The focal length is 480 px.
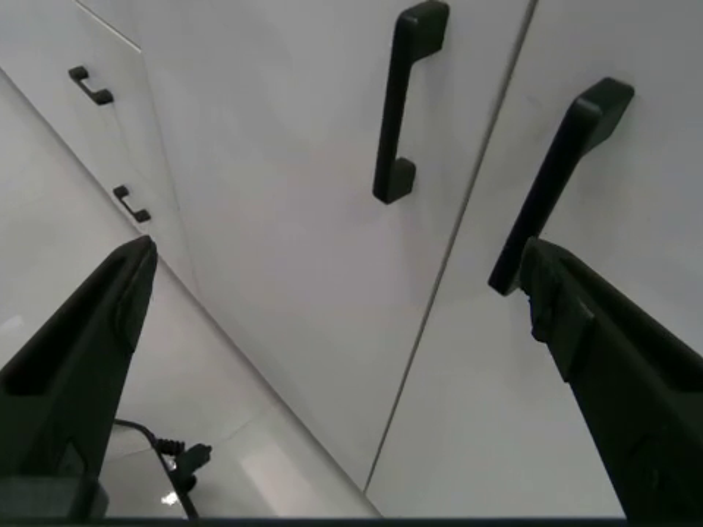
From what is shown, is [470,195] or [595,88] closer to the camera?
[595,88]

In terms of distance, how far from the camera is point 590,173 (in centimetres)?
18.2

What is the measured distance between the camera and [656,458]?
0.08m

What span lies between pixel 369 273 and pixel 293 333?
8.57 inches

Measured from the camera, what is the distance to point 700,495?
69mm

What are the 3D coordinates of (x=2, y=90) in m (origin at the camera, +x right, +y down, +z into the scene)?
(-1.023, -0.510, 1.307)

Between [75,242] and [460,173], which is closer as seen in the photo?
[460,173]

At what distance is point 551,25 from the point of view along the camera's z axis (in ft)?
0.54

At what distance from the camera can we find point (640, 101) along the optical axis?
0.16 m

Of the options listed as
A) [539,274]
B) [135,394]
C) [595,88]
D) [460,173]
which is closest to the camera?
[539,274]

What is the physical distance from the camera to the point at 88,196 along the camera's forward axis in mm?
1058

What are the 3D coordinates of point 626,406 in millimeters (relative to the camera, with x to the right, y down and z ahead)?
(46, 24, 85)

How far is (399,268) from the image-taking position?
11.98 inches

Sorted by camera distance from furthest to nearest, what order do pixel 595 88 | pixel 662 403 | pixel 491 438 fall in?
pixel 491 438
pixel 595 88
pixel 662 403

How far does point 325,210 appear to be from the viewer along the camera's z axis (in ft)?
1.11

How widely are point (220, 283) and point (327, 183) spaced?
1.285 feet

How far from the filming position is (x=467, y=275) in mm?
261

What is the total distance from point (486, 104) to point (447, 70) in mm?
23

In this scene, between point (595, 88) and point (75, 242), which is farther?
point (75, 242)

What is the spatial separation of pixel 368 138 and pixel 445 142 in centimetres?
5.3

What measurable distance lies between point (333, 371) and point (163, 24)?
0.36m

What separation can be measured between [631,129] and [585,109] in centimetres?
2.1

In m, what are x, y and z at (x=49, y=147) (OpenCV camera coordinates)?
(-0.774, -0.298, 1.156)
